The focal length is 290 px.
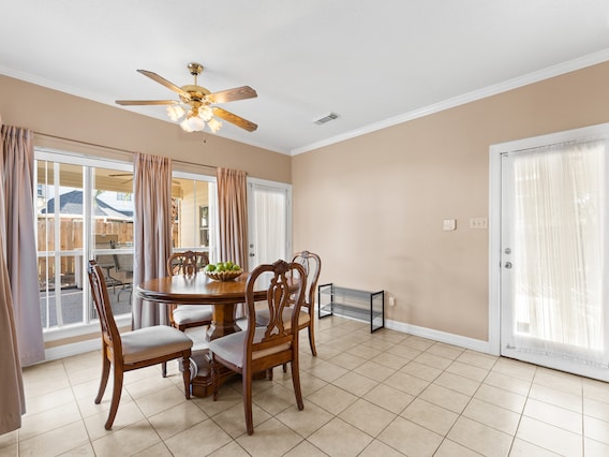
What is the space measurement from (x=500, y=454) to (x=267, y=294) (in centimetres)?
165

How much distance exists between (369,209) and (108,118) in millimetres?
3340

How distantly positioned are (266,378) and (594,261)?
3.00 meters

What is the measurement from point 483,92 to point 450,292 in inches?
86.4

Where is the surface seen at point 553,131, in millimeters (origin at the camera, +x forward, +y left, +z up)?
(2600, -2313, 900)

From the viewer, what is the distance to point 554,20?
2.02m

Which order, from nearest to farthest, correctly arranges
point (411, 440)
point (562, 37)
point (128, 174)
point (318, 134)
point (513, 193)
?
1. point (411, 440)
2. point (562, 37)
3. point (513, 193)
4. point (128, 174)
5. point (318, 134)

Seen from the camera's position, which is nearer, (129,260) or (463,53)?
(463,53)

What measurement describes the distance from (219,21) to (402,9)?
1279mm

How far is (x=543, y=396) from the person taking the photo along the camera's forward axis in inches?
86.4

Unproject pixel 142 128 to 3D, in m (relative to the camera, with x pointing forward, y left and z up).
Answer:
(3.49, 1.93, 1.20)

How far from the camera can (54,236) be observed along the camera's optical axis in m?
3.05

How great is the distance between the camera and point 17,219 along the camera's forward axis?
105 inches

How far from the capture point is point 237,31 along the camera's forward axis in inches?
85.2

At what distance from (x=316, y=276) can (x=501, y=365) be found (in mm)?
1968

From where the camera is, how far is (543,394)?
2.22 metres

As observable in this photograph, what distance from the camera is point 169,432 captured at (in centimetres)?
186

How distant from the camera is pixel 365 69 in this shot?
8.67 feet

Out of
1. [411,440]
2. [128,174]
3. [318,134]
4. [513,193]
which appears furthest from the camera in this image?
[318,134]

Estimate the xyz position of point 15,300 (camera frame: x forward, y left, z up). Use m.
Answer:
(2.64, 2.57, -0.65)

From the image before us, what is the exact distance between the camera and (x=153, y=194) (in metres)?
3.48

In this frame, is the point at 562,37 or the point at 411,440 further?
the point at 562,37
